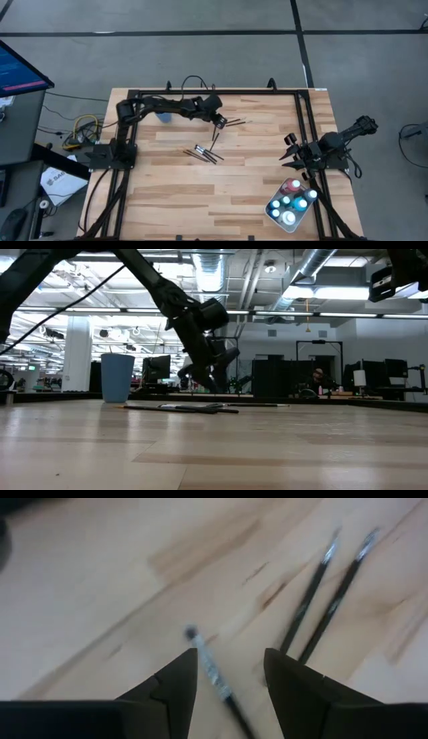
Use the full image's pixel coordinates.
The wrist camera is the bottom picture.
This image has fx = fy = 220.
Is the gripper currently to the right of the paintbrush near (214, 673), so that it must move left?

yep

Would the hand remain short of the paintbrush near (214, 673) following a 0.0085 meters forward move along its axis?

yep

